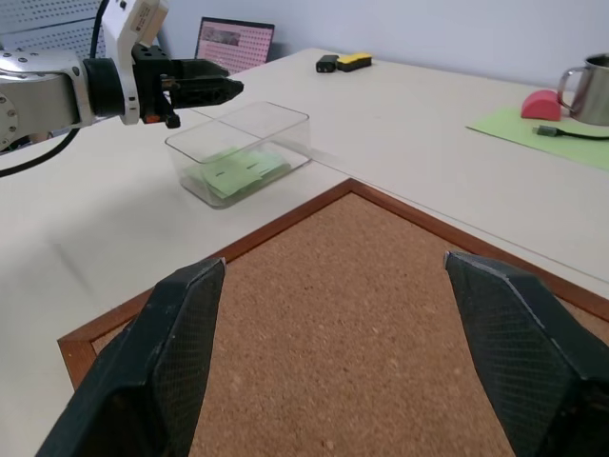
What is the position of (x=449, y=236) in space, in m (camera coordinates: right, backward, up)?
(0.122, -0.305, -0.007)

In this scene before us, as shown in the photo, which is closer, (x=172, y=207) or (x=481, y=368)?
(x=481, y=368)

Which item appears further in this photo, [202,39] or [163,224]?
[202,39]

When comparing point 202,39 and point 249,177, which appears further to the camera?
point 202,39

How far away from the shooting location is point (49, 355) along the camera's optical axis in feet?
0.856

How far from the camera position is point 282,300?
0.271 m

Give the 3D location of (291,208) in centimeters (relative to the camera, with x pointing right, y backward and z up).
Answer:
(-0.8, -37.1, 1.8)

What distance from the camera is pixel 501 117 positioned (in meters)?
0.489

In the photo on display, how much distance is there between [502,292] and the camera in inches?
2.92

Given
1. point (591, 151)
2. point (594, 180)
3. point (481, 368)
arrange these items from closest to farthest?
point (481, 368) < point (594, 180) < point (591, 151)

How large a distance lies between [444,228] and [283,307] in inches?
5.97

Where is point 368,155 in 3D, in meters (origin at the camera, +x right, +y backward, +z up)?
(0.080, -0.439, 0.084)

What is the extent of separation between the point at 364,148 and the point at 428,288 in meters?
0.235

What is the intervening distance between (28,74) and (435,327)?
343mm

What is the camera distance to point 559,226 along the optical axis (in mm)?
313

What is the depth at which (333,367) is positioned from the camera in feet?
0.737

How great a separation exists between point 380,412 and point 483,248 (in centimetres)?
15.7

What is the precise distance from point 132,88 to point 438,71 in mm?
539

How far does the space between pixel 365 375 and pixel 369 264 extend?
0.312 ft

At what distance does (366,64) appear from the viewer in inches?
27.83

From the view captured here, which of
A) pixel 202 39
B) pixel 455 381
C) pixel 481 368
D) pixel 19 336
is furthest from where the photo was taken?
pixel 202 39

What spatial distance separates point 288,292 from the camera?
276 millimetres

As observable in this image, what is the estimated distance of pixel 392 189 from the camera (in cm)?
37.7
